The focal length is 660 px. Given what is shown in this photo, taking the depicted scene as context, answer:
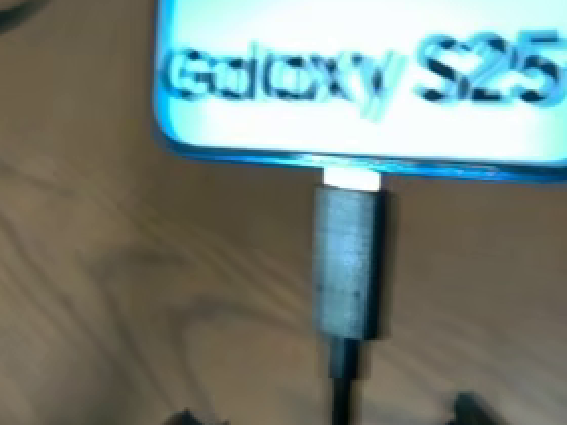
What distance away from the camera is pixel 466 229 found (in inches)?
11.88

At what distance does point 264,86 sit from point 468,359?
21.5cm

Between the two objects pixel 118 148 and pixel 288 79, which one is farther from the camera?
pixel 118 148

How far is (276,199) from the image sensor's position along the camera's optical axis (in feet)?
1.256

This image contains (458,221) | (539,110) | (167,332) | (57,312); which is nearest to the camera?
(539,110)

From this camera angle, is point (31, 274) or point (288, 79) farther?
point (31, 274)

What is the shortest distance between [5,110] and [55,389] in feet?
0.999

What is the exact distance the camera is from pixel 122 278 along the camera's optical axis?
44.7 cm

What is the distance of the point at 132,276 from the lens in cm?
44.1

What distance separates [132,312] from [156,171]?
0.099m

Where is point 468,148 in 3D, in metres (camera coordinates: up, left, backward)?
(0.008, -0.024, -0.084)

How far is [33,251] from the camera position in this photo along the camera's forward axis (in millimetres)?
529

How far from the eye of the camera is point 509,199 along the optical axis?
0.963 feet

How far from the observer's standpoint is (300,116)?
9.9 centimetres

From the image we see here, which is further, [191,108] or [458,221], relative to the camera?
[458,221]

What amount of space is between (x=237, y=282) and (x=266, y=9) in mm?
289

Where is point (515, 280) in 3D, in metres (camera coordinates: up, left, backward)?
(-0.029, -0.100, -0.280)

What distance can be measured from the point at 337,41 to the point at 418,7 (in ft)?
0.042

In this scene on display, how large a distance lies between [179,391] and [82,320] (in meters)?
0.116

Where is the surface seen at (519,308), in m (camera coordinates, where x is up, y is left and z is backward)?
(-0.041, -0.101, -0.275)

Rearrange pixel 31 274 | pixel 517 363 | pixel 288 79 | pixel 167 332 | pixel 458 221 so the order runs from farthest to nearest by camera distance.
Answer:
pixel 31 274 > pixel 167 332 > pixel 458 221 > pixel 517 363 > pixel 288 79

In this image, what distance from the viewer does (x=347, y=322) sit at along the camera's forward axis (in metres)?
0.101

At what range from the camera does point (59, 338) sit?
1.540ft
